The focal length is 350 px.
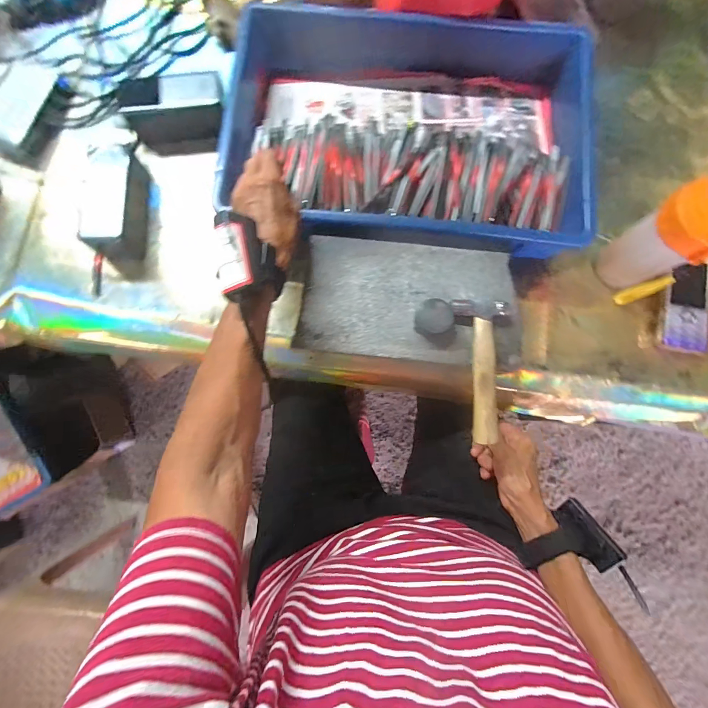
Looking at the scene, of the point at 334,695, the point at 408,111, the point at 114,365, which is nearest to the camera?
the point at 334,695

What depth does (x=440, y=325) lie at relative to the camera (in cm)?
36.9

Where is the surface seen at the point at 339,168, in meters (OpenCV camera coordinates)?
(-0.017, -0.215, 0.407)

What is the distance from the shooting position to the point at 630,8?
501 mm

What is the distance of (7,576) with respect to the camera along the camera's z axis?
87.4 cm

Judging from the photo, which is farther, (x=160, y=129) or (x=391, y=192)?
(x=160, y=129)

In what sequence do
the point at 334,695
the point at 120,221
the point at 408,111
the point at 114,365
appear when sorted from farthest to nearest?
the point at 114,365 → the point at 408,111 → the point at 120,221 → the point at 334,695

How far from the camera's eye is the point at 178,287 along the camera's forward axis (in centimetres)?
46.2

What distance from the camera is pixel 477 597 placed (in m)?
0.27

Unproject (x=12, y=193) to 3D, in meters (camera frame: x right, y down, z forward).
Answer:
(-0.457, -0.215, 0.469)

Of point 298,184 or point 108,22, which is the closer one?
point 298,184

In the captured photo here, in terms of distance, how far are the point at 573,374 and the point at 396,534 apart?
29.0cm

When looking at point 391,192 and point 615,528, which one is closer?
point 391,192

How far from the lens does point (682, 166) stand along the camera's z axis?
0.47 m

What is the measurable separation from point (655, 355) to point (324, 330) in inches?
16.10

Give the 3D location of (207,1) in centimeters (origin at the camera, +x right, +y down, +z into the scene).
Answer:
(-19.9, -48.0, 47.8)

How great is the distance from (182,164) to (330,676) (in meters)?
0.60

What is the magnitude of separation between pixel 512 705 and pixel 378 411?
0.76 m

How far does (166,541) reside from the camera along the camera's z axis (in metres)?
0.20

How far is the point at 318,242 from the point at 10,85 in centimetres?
49.3

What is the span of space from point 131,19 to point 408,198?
475 millimetres

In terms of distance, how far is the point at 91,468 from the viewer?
897mm

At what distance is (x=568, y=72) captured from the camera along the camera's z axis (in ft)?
1.45
